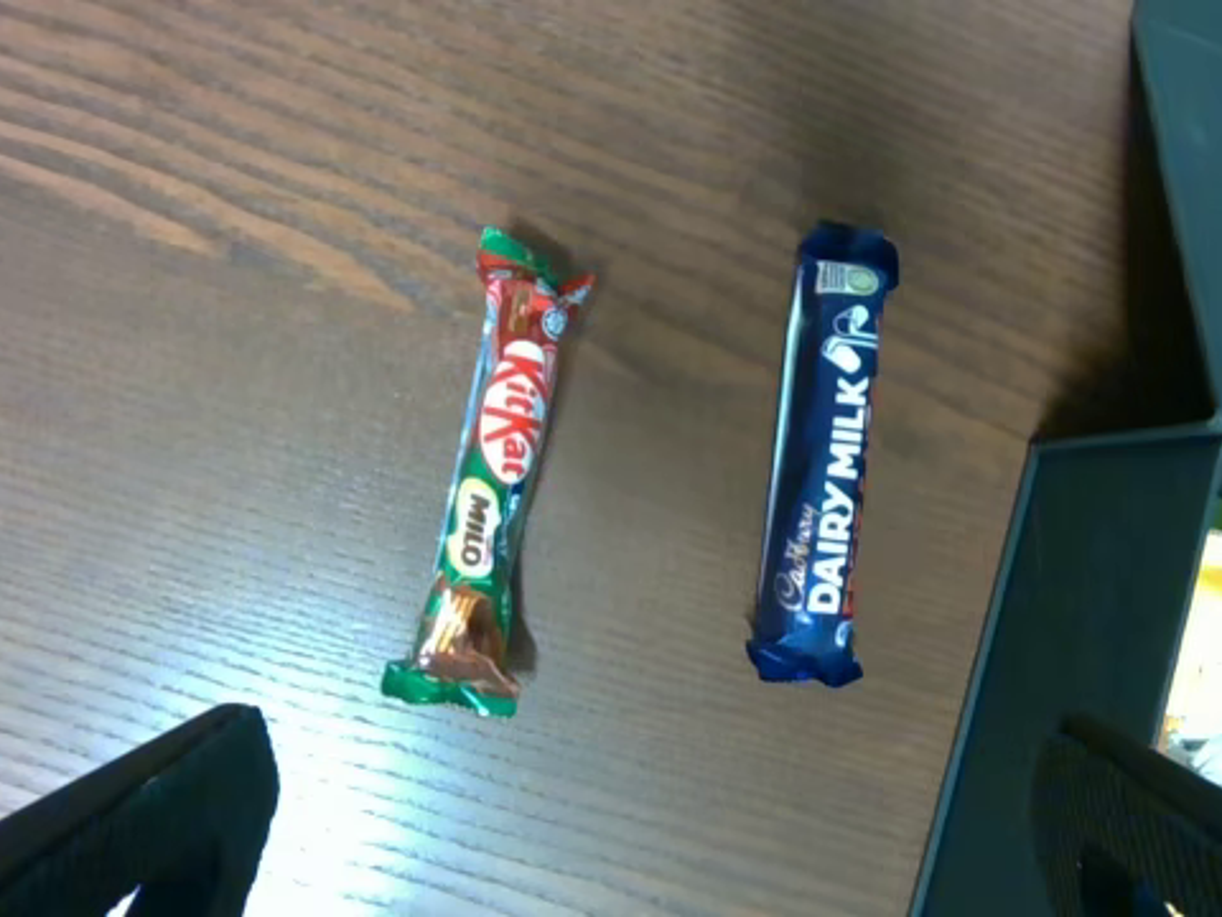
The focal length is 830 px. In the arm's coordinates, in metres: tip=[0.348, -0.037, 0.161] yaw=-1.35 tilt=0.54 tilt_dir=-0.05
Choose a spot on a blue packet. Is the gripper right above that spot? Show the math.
Blue packet: pixel (800, 648)
Where the gripper would land: (554, 599)
Offset right in the image: about 0.074 m
Offset up in the image: about -0.013 m
Image right, in the arm's axes = (cos(yaw), sin(yaw)) = (cos(-1.35), sin(-1.35)) = (0.219, -0.976)
Image up, in the arm's axes = (-sin(yaw), cos(yaw)) = (0.976, 0.219)
Move = offset right * image right + offset up * image up = 0.074 * (0.219, -0.976) + (-0.013) * (0.976, 0.219) = (0.004, -0.075) m
Goal = tip + move = (0.348, -0.037) + (0.004, -0.075) = (0.352, -0.112) m
Length of the move = sqrt(0.004^2 + (-0.075)^2) = 0.075 m
Lined up (within 0.02 m)? 0.075 >= 0.02, so no
